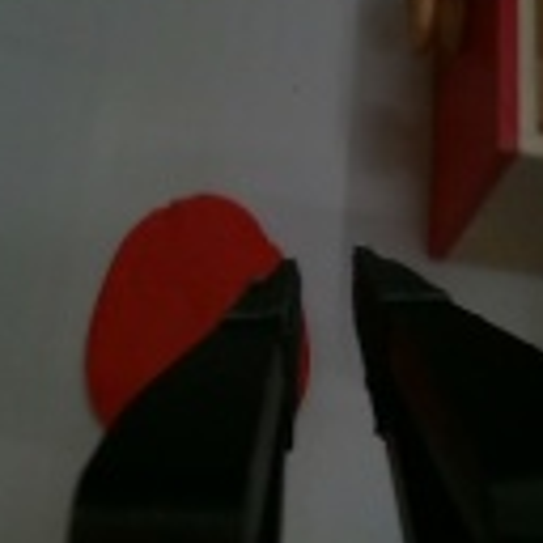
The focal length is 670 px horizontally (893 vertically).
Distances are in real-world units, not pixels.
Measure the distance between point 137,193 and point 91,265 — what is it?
1.04 inches

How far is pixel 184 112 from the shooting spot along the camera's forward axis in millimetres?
259

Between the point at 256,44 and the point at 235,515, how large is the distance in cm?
21.3

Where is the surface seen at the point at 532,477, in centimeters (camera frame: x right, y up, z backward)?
(2.9, -1.7, -7.3)

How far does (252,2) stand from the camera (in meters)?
0.270

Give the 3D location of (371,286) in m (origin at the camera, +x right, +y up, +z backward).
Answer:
(0.019, -0.002, -0.125)

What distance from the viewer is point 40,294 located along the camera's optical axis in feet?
0.792

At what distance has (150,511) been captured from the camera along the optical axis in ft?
0.242

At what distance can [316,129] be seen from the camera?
0.853 feet

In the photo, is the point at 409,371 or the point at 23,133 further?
the point at 23,133

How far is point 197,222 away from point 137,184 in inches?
1.15

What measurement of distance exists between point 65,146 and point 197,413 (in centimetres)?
18.7

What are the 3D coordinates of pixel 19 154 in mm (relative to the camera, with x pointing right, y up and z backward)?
(-96, 33, -252)

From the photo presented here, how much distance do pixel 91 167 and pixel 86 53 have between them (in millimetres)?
37

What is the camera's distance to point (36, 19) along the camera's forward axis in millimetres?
264

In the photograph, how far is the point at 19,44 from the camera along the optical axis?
0.262 meters

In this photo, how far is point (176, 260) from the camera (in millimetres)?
236

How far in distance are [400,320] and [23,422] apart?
16.7 cm

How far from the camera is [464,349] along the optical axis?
0.314ft

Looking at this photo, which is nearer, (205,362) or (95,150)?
(205,362)

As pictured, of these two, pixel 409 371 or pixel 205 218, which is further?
pixel 205 218
